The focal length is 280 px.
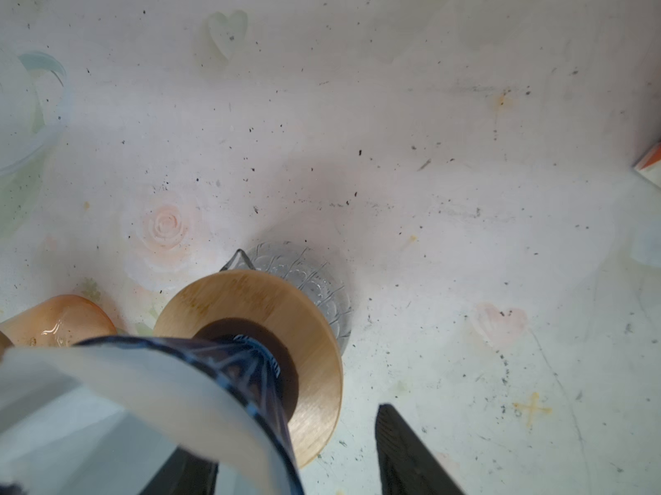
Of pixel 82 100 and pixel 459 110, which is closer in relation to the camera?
pixel 459 110

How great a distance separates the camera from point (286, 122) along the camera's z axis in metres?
0.224

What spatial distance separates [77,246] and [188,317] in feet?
0.734

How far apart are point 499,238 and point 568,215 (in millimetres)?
44

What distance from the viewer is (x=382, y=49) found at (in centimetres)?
21.4

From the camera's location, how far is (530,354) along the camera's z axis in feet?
0.729

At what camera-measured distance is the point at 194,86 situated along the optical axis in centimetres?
22.8

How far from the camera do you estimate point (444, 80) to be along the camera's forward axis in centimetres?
21.2

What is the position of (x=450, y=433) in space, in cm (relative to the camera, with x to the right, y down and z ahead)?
(9.6, 14.3, 23.2)

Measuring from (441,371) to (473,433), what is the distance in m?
0.054

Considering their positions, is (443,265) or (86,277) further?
(86,277)

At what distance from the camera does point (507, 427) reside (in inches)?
8.98

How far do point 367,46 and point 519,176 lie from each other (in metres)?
0.139

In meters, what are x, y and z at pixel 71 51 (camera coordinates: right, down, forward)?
(-0.235, -0.167, 0.235)

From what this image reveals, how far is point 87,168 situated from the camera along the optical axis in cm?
24.3

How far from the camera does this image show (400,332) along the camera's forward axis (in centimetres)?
22.9

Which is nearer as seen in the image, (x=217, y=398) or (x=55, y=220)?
(x=217, y=398)

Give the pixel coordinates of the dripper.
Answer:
(254, 356)
